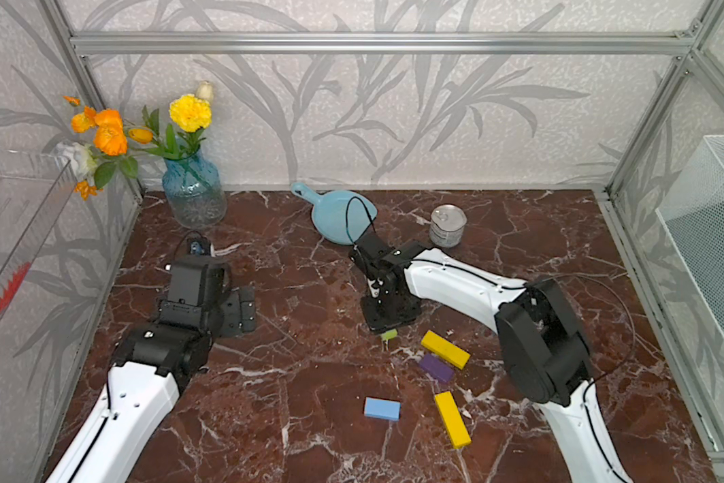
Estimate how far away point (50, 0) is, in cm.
88.1
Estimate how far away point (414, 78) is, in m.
1.05
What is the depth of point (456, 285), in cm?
65.8
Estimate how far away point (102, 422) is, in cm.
47.2
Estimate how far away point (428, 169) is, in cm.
124.2
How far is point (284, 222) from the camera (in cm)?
117.2
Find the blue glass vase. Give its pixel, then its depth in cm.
(194, 190), 107.3 cm
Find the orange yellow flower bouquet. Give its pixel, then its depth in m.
(116, 147), 0.809 m
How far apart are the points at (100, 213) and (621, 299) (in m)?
1.14
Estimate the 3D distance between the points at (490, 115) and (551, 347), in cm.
66.4
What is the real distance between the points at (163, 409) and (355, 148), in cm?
79.7
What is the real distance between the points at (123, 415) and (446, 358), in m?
0.61
